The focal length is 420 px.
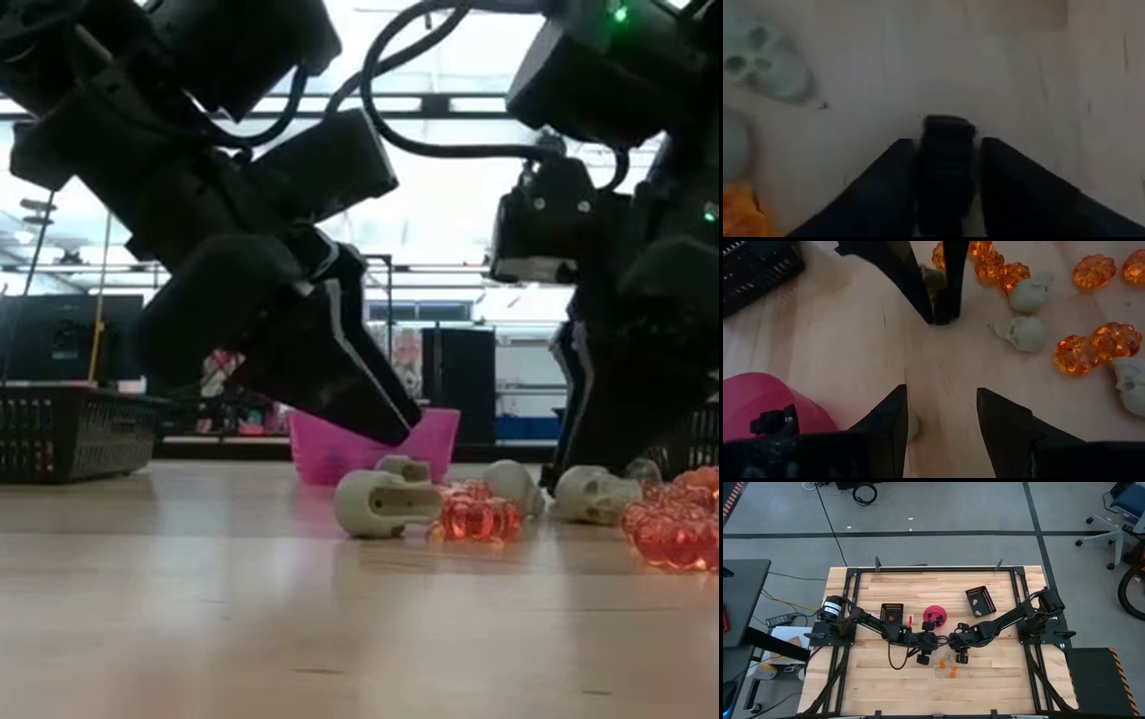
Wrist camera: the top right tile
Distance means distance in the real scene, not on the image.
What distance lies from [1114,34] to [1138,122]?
0.080 ft

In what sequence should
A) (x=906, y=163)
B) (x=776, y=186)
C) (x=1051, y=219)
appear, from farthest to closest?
(x=776, y=186), (x=906, y=163), (x=1051, y=219)

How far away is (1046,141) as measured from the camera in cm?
11.5

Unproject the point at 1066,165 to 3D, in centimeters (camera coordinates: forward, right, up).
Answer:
(11.5, 3.4, -1.2)

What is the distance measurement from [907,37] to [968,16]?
0.058 ft

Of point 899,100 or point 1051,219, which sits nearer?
point 1051,219

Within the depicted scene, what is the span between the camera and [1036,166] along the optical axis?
0.090 m

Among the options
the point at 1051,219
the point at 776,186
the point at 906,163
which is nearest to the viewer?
the point at 1051,219

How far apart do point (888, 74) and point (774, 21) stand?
3.5cm

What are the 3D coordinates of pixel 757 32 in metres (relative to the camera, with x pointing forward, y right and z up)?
(0.099, -0.043, 0.021)

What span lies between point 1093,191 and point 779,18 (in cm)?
9.6

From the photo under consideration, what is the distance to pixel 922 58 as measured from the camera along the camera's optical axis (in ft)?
0.374

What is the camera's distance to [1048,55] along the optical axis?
0.379 ft

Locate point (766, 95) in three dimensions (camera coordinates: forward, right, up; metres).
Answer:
(0.110, -0.045, 0.006)

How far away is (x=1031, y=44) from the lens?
0.379 feet

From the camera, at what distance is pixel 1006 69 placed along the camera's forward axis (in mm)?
115

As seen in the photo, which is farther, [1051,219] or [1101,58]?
[1101,58]

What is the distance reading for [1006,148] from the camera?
0.101 metres

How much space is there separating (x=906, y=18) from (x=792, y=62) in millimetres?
33

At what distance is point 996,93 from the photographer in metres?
0.115

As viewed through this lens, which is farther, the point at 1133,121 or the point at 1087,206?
the point at 1133,121

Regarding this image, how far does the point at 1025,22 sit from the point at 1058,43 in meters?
0.010

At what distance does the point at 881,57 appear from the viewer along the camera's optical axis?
11.4cm
